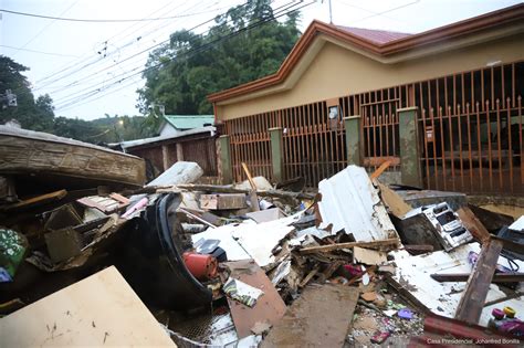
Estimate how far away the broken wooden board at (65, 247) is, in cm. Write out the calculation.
Opposite edges: (47, 249), (82, 241)
True size ≈ 24.6 cm
Size in pixels = √((82 − 47)² + (249 − 241)²) = 36 px
Focal length ≈ 330 px
Distance = focal length × true size / size in pixels = 330 × 24.6 / 36 = 225.5 cm
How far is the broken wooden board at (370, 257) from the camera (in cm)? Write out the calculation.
Opposite edges: (352, 253), (387, 260)
True size ≈ 37.9 cm
Size in pixels = √((387 − 352)² + (260 − 253)²) = 36 px
Distance = focal length × true size / size in pixels = 330 × 37.9 / 36 = 347.4 cm
